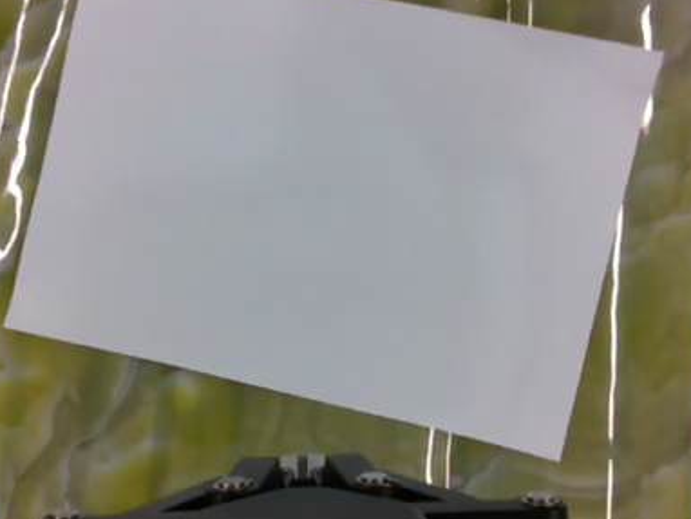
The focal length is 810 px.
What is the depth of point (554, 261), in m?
0.427
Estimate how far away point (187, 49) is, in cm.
43.7
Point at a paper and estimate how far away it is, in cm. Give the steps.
Pixel: (340, 158)
Opposite edges: (53, 123), (607, 256)
Span in the image = sqrt((607 - 53)^2 + (256 - 123)^2) = 570 px
Actual span: about 30.2 cm
Depth = focal length * actual span / span in the image = 810 * 30.2 / 570 = 42.9 cm
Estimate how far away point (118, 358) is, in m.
0.438
